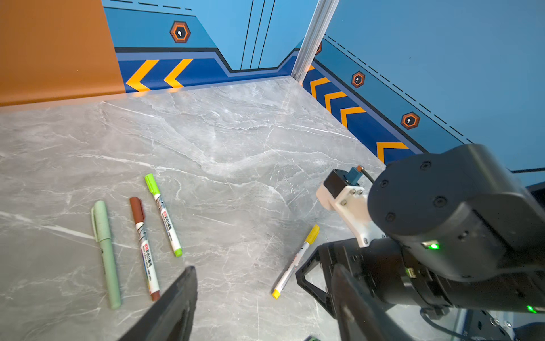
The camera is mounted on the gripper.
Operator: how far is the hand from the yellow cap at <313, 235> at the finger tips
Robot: 27.9 cm
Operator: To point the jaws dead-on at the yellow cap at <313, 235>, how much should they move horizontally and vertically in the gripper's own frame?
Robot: right: 8.6 cm, down: 17.6 cm
